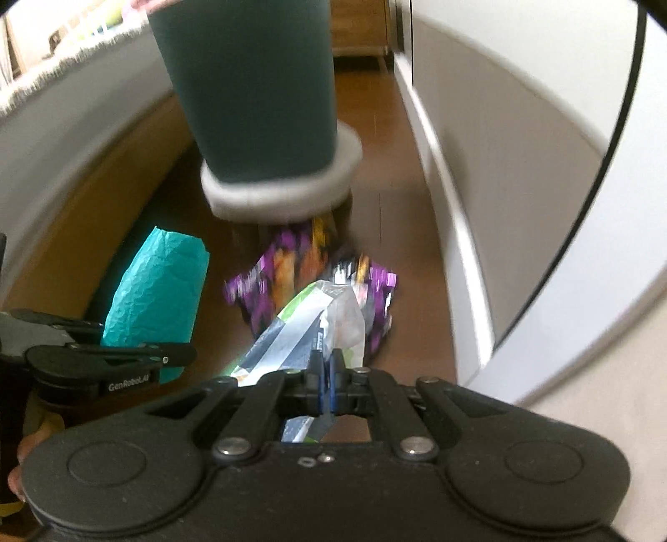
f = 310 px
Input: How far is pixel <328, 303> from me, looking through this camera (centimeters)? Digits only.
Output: 17.7
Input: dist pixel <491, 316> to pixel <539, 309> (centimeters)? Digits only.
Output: 13.7
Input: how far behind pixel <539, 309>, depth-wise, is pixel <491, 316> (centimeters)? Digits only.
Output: 13.1
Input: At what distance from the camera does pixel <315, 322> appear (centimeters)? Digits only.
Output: 17.5
